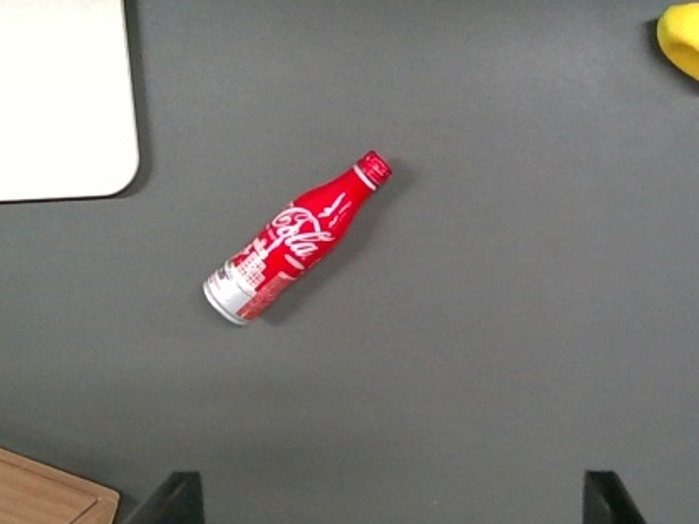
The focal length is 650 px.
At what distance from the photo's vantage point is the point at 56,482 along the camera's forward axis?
2.038ft

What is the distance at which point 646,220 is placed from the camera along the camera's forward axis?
1.797 feet

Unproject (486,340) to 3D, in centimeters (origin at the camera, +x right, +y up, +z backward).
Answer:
(12.6, -7.2, -58.0)

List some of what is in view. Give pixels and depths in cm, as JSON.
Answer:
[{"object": "bottle", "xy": [297, 238], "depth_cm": 53.4}]

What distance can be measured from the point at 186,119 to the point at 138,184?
0.243 ft

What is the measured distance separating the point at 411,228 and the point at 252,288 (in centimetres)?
14.8

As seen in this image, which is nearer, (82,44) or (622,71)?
(622,71)

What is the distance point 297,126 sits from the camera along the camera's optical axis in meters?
0.58

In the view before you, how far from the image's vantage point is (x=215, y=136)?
59.4 centimetres

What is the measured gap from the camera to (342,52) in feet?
1.87

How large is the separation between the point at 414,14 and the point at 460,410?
0.36m

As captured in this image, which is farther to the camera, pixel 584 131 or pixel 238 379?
pixel 238 379

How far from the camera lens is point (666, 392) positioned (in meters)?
0.56

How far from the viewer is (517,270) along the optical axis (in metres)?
0.57

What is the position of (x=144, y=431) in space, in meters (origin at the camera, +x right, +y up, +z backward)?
(-0.190, -0.159, -0.633)

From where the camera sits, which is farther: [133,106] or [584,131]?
[133,106]

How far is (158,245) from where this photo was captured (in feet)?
2.01

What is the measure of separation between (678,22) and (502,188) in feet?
0.64
